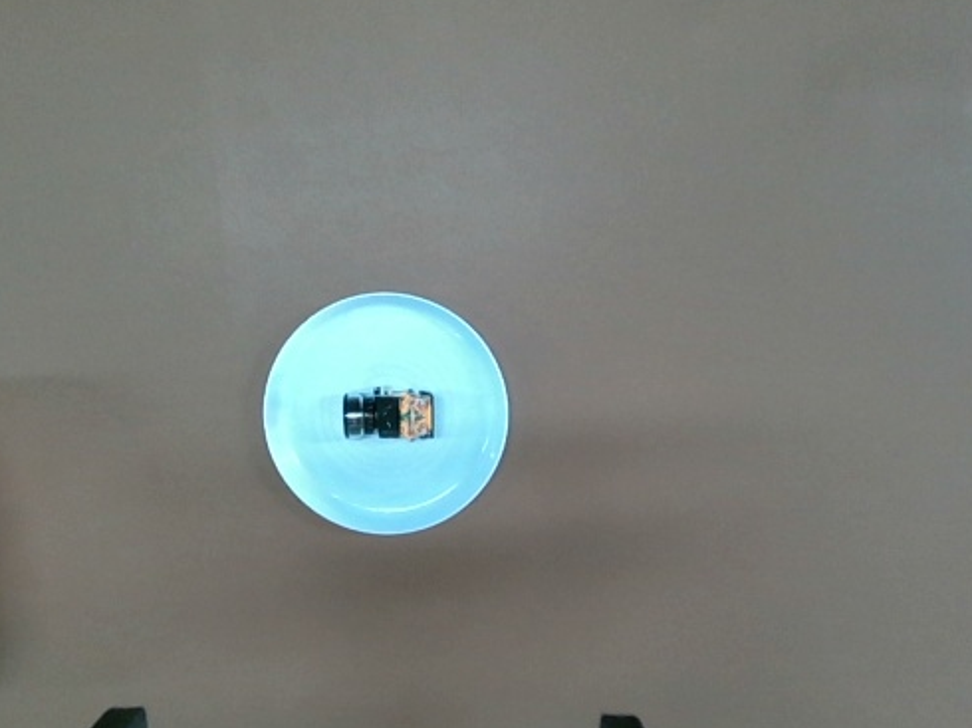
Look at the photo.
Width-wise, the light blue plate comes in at 18.4 centimetres.
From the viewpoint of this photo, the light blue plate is 58.6 centimetres away.
